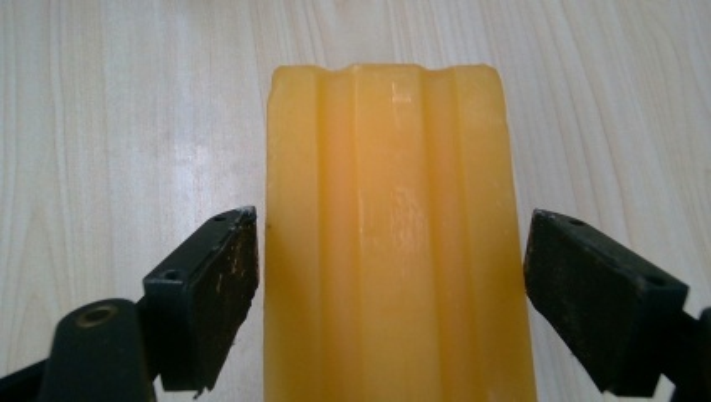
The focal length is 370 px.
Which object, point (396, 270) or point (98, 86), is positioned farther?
point (98, 86)

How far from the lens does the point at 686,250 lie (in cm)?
19.0

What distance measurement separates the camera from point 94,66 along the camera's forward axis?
19.6 centimetres

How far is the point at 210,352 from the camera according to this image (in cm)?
7.1

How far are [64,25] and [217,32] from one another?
8.3cm

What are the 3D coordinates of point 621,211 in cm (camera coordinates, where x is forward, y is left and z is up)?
(19.1, -14.1, -0.6)

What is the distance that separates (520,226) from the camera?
7.40 inches

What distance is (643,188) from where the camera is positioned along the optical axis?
19.4 centimetres

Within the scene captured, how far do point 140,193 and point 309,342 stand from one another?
0.140 meters

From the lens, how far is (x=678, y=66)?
205mm

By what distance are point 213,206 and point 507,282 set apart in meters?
0.144

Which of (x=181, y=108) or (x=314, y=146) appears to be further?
(x=181, y=108)

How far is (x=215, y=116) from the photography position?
19.4 cm

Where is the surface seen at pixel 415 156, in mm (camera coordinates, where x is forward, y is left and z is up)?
(104, -17, 13)

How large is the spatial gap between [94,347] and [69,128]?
0.186 metres

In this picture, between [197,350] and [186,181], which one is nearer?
[197,350]

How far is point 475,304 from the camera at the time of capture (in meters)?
0.099

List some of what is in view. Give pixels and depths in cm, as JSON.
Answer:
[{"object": "yellow ridged block", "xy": [394, 242], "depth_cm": 10.0}]
